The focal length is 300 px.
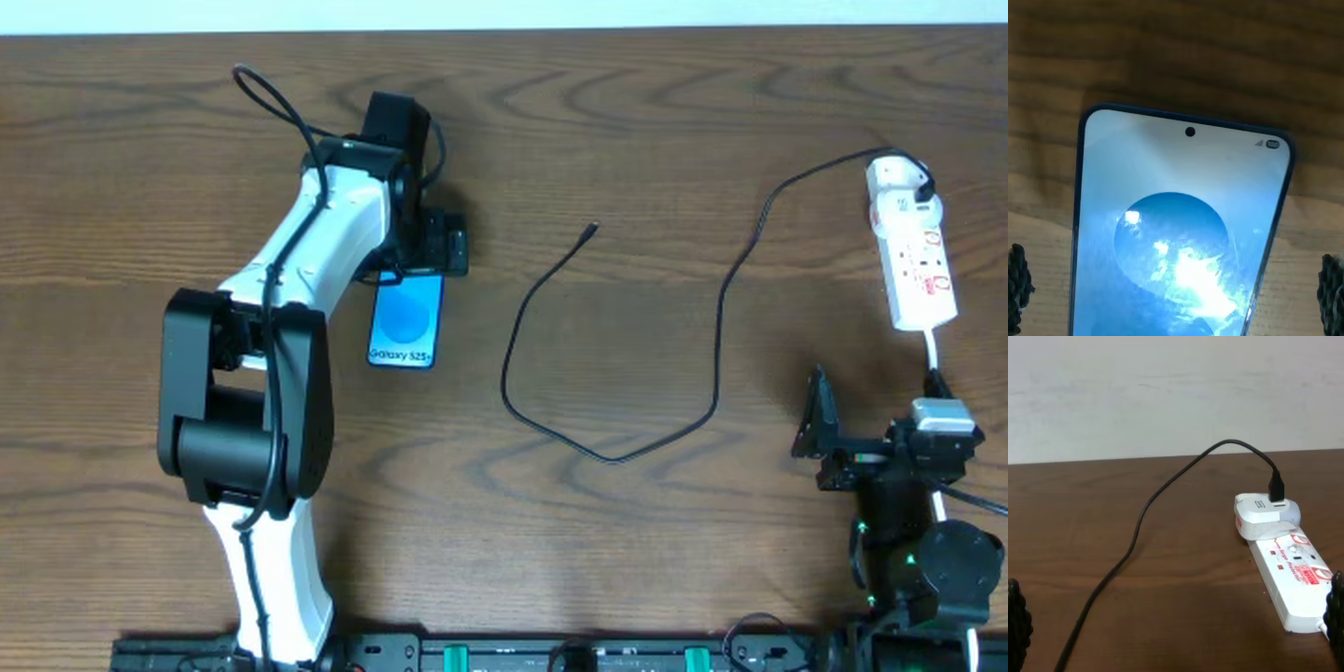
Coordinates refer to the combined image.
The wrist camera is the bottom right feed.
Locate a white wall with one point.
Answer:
[1155,392]

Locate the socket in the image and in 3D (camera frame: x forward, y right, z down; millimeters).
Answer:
(1292,569), at (301, 115, 65)

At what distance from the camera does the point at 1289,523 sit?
339 millimetres

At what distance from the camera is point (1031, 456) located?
1.978ft

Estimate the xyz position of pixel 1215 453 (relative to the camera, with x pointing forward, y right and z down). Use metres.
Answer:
(0.622, 0.081, -0.104)

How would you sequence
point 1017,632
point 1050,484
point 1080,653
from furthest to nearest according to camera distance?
point 1050,484, point 1080,653, point 1017,632

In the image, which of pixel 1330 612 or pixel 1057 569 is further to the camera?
pixel 1057 569

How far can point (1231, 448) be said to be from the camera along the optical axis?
0.619 m

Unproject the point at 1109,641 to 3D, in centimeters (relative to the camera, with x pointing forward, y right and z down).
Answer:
(26.8, -5.9, 12.3)

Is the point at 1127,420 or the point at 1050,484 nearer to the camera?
the point at 1050,484

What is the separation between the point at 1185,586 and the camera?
32.0 cm

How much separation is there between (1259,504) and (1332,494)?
0.194 metres

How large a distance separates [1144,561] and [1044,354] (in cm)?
40.5

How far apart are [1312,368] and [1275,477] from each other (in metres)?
0.330

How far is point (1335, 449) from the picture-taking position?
62.4 centimetres

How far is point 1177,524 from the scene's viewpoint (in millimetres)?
418

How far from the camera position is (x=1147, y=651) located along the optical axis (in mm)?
258

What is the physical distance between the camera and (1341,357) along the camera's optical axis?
0.539 metres

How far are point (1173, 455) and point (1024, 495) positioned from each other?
0.947 ft
